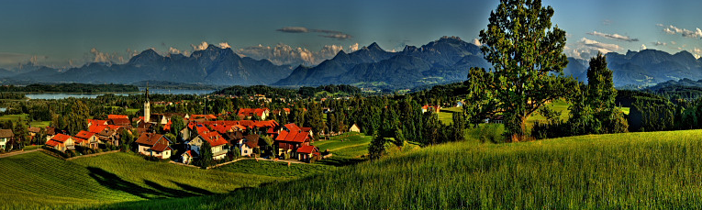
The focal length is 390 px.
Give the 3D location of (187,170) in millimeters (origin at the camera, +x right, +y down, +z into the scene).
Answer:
(-21515, 8596, 53469)

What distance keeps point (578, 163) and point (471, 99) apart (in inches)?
372

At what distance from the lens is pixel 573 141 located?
43.7ft

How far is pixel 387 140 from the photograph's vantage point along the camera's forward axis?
68471 mm

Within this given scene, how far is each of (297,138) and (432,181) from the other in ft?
222

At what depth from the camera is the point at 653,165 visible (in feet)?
24.5

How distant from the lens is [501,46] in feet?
55.3

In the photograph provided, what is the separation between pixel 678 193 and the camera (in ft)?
17.1

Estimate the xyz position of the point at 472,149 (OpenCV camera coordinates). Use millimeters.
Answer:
(3794, 1368, 12016)

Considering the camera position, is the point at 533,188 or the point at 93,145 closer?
the point at 533,188

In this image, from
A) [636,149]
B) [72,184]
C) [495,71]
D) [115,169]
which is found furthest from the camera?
[115,169]

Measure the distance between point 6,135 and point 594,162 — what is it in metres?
104

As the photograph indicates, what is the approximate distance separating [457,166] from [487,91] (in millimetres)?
8974

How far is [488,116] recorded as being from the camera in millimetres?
17704

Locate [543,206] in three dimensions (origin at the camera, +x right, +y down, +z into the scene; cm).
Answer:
(258, 136, 512)

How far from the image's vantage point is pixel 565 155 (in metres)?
9.21

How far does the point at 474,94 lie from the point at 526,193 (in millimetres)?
11866

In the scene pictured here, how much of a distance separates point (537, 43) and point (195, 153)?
6554 centimetres

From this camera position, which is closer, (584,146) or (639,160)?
(639,160)

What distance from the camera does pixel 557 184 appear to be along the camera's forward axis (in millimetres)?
6309

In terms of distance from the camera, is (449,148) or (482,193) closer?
(482,193)

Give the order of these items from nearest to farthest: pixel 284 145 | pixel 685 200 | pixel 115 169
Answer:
pixel 685 200 < pixel 115 169 < pixel 284 145

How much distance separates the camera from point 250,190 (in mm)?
8574
